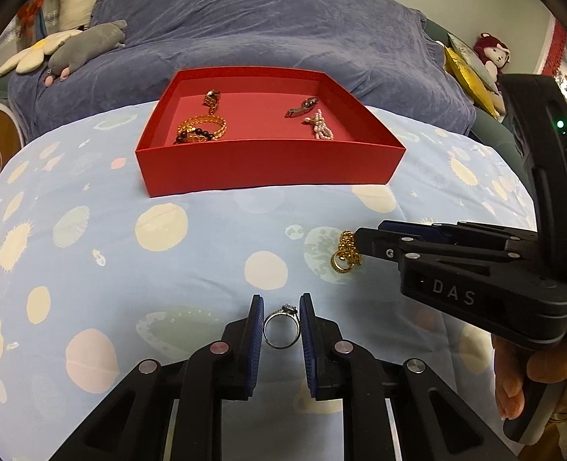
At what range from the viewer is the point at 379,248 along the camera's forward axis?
0.138 m

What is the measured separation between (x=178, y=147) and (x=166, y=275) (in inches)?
3.60

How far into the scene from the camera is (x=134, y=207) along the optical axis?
0.573 feet

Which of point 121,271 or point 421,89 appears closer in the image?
point 121,271

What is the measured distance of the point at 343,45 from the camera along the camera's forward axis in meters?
0.830

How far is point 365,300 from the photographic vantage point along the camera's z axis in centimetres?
15.5

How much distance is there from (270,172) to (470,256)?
0.159 m

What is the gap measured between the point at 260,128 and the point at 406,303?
0.247 metres

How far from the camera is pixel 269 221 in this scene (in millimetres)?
185

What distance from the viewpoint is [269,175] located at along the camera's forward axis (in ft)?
0.649

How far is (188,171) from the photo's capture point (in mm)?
173

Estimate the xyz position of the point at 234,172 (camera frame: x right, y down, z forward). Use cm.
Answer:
(-4.0, -4.7, 18.7)

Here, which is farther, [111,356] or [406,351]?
[406,351]

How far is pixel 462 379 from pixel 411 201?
0.187 m

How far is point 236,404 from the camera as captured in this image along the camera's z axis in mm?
104

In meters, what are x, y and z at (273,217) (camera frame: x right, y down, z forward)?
(-0.008, -0.010, 0.188)

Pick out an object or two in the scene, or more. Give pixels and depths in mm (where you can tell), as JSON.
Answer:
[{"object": "chain", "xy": [346, 252]}, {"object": "red tray", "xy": [267, 171], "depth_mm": 194}, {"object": "gold bracelet", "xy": [202, 124]}, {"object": "silver ring", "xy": [281, 328]}, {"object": "blue-grey blanket", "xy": [244, 37]}]

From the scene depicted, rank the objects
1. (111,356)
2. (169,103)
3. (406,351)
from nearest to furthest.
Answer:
(111,356) → (406,351) → (169,103)
